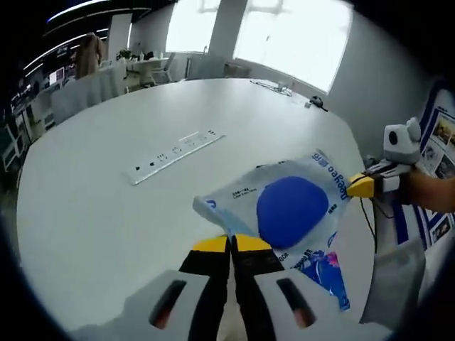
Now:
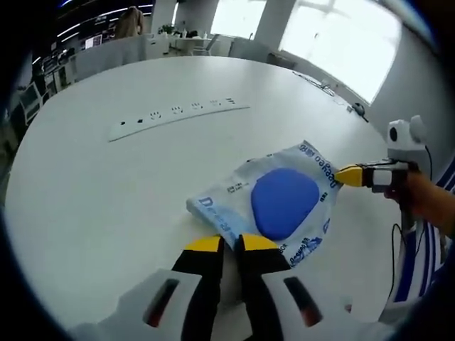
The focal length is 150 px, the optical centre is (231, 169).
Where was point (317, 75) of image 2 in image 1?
[273, 77]
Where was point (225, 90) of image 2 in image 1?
[203, 122]
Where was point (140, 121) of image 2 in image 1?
[152, 164]
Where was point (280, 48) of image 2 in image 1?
[234, 57]
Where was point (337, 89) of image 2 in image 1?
[294, 86]
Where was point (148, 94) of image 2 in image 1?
[144, 136]
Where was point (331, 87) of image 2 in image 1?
[288, 87]
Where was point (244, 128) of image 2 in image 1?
[229, 154]
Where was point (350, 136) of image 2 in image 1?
[310, 133]
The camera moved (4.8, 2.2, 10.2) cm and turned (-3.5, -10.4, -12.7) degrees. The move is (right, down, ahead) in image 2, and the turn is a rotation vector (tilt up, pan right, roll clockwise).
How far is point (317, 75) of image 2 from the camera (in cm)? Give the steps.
Match in image 1: (273, 77)
Lens distortion: too large to triangulate
Depth by eye ≈ 165.2 cm
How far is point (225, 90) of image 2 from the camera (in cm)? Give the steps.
Match in image 1: (203, 122)
Lens distortion: too large to triangulate
Depth by eye ≈ 35.5 cm
